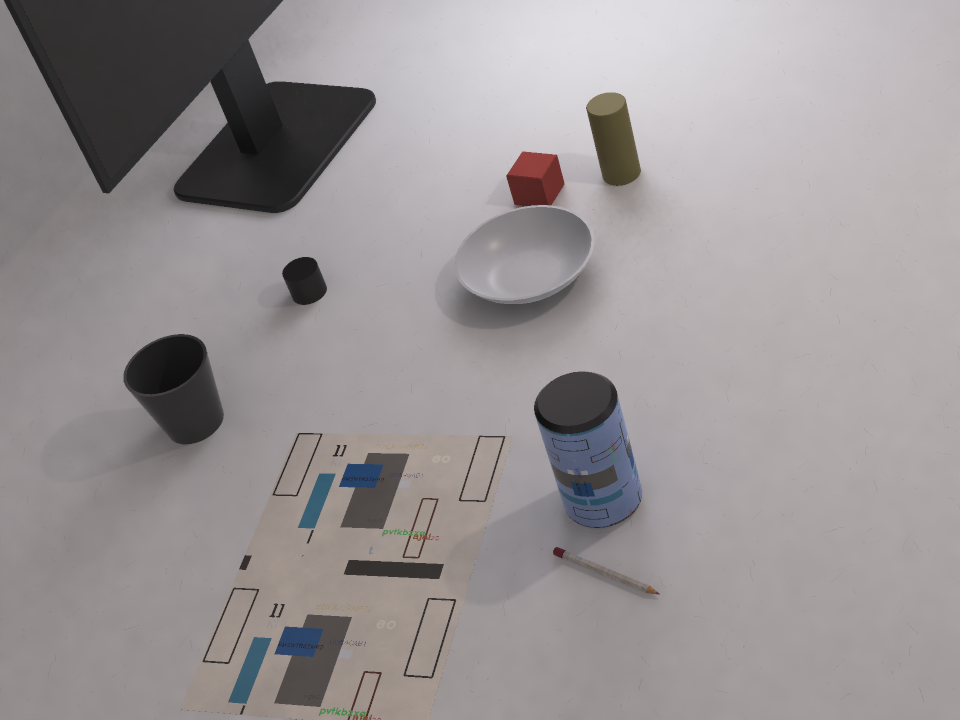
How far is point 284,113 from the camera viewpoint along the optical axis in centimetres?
181.5

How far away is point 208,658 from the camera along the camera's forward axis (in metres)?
1.267

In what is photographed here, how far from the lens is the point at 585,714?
1143 mm

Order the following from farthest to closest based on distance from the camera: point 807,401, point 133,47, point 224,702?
point 133,47, point 807,401, point 224,702

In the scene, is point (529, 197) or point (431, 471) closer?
point (431, 471)

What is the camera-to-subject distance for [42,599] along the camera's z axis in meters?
1.361

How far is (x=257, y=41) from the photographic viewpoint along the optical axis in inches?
77.63

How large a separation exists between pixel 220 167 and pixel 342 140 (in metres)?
0.144

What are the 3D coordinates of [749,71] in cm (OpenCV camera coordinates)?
(28.9, -30.9, 166.8)

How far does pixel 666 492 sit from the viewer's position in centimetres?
127.6

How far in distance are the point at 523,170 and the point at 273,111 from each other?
1.181ft

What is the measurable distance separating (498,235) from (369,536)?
37.0 centimetres

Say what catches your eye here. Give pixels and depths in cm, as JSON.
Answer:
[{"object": "can", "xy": [589, 448], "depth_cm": 119.6}, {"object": "cup", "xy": [185, 403], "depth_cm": 141.5}]

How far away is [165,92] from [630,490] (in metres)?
0.681

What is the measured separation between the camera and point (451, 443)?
54.16 inches

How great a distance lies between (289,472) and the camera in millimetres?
1399

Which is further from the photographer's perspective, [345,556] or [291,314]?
[291,314]

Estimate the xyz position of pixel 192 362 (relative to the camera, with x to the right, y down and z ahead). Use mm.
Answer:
(-271, 2, 1467)
